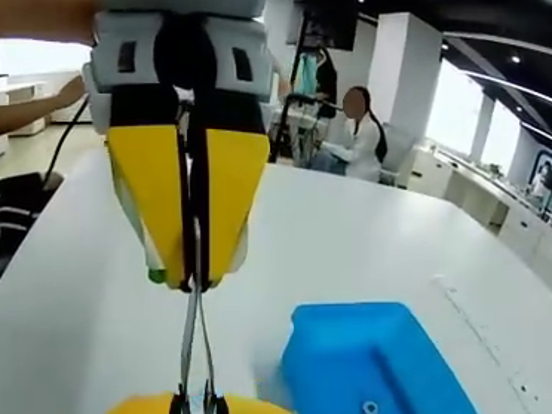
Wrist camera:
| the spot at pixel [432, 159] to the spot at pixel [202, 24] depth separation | 295.2 cm |
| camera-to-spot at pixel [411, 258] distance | 49.2 cm |
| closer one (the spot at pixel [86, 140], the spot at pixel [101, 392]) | the spot at pixel [101, 392] |
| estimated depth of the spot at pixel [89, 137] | 322.6 cm |
